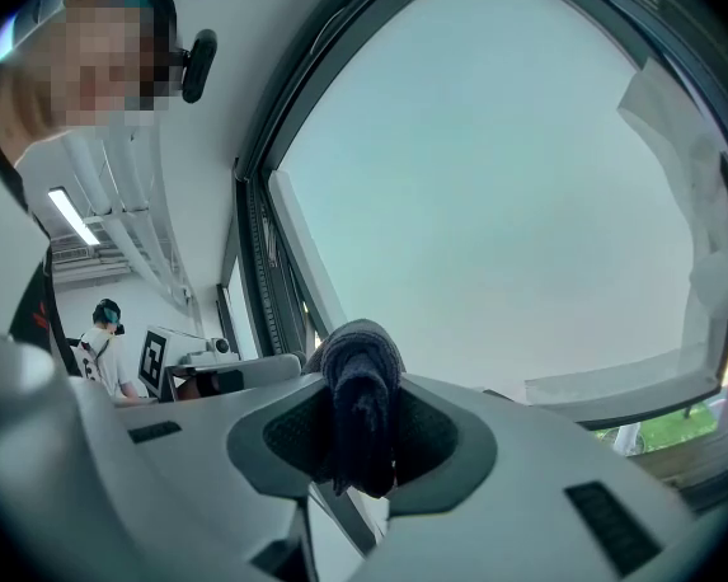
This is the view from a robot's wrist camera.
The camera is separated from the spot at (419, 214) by 28.3cm.
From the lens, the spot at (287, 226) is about 51.5cm away.
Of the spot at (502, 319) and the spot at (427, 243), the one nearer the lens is the spot at (502, 319).
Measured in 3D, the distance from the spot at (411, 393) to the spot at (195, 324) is 369.2cm.
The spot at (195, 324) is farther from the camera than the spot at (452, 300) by 222.0cm.
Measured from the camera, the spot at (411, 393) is 8.0cm away.
